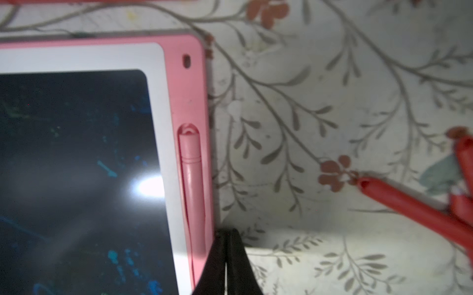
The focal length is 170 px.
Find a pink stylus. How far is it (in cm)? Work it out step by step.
Position in the image: (193, 183)
Edge pixels: (183, 192), (203, 189)
Size in the image = sqrt((203 - 183)**2 + (192 - 189)**2) = 20 px
Real size ~ 1.0 cm
Distance from the camera = focal length * real size / size in the image = 170 * 1.0 / 20 = 8.5 cm
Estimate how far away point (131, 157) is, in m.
0.080
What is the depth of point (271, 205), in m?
0.087
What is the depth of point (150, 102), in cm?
7.3
